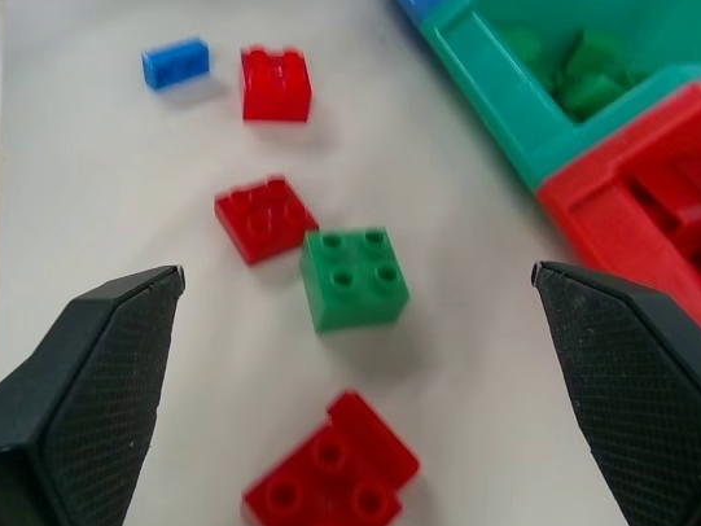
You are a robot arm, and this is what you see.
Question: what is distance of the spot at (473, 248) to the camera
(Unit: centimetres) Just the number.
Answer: 21.8

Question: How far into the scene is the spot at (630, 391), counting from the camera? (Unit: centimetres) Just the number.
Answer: 7.4

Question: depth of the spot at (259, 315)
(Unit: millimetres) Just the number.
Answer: 185

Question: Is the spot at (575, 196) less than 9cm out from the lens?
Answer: no

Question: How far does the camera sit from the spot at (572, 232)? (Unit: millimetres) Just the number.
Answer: 210

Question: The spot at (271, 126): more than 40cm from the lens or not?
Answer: no

